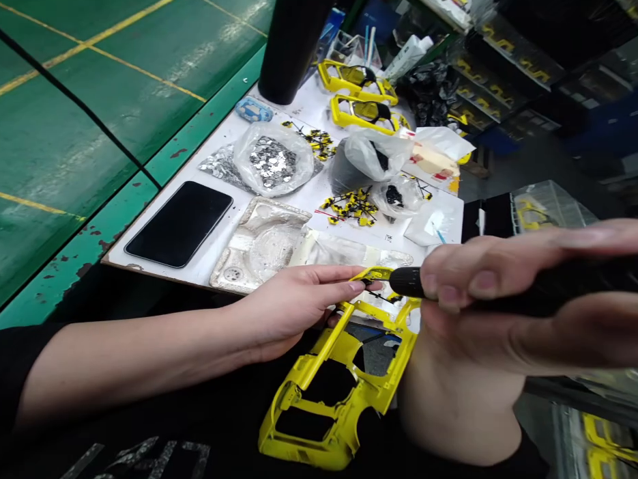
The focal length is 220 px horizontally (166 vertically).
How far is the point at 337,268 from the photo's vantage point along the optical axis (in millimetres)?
243

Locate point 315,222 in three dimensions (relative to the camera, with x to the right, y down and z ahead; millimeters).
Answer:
(-9, -39, 386)

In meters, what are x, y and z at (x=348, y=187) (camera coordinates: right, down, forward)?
(0.054, -0.131, 0.425)

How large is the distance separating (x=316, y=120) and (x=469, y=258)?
52.8 cm

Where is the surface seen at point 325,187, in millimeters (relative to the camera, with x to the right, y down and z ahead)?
(10, -134, 425)

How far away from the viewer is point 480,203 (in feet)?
2.804

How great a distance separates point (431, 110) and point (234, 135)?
0.551m

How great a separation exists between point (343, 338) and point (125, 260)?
302 mm

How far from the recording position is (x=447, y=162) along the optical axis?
0.527 metres

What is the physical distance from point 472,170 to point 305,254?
251.0cm

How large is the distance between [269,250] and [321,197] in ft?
0.621

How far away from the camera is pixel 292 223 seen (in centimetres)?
31.5

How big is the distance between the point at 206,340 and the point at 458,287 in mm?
178

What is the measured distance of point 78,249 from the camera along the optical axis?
0.774 feet

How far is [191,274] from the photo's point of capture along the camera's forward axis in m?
0.273

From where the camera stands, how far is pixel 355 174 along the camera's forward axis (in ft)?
1.350

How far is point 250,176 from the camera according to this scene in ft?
1.093

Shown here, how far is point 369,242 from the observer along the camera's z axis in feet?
1.394
